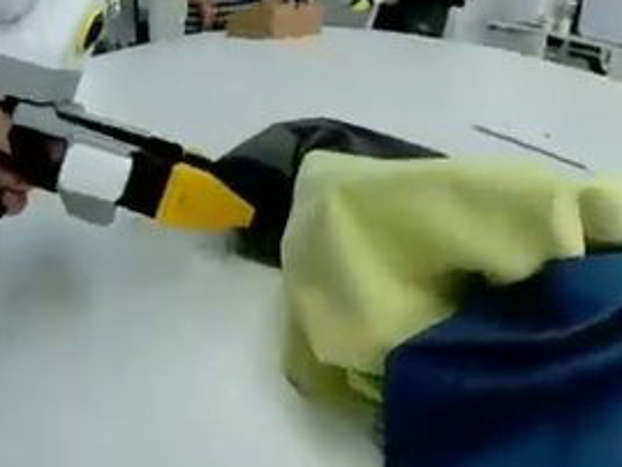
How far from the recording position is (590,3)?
6.340 ft

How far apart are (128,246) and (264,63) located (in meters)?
0.636

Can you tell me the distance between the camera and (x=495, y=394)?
0.118m

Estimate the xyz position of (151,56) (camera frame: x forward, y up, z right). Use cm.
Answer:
(115.5, 45.5, -42.3)

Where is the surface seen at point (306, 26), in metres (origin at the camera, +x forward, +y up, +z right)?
(1.253, 0.562, -0.038)

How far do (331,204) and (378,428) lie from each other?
2.77 inches

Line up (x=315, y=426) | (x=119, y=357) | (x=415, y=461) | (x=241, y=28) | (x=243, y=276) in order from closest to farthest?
1. (x=415, y=461)
2. (x=315, y=426)
3. (x=119, y=357)
4. (x=243, y=276)
5. (x=241, y=28)

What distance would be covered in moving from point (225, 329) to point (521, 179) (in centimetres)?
12.6

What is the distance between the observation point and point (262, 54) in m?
0.927

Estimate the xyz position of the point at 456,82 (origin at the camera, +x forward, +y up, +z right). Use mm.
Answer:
(644, 218, 192)

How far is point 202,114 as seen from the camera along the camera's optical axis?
20.89 inches

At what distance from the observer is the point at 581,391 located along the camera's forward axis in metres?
0.116

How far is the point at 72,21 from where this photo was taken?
0.205 meters

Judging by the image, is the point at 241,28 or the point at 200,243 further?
the point at 241,28

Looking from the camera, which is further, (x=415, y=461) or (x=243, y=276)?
(x=243, y=276)

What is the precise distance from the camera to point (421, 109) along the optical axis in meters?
0.501

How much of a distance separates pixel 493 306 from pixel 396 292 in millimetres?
29

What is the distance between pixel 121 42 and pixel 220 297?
232.71 inches

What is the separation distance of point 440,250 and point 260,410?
7.9 centimetres

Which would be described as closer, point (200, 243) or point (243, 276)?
point (243, 276)

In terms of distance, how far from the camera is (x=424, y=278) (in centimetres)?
13.7

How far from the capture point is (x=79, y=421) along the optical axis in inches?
6.14

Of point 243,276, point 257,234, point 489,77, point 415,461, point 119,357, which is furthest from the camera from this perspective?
point 489,77
